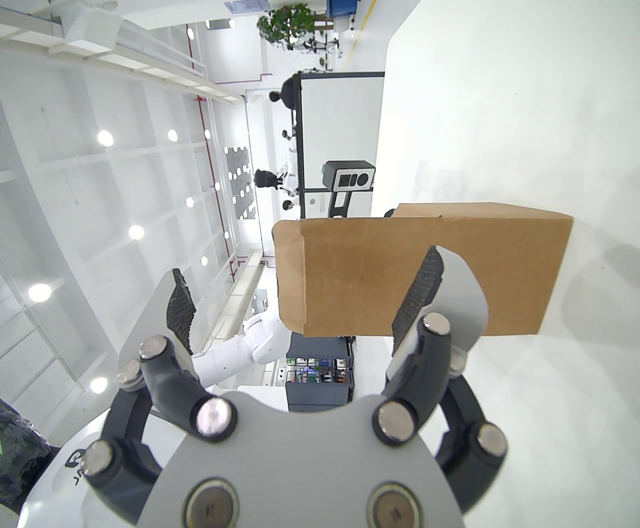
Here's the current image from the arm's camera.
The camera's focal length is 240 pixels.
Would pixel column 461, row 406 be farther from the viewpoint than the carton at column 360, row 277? no
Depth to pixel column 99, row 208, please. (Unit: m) About 3.236 meters.
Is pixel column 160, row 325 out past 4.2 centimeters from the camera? yes
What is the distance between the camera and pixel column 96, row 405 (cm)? Maybe 326.4 centimeters.
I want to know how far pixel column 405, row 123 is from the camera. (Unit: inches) Depth: 15.6 inches.
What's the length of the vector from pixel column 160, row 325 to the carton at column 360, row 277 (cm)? About 9.0 centimeters.
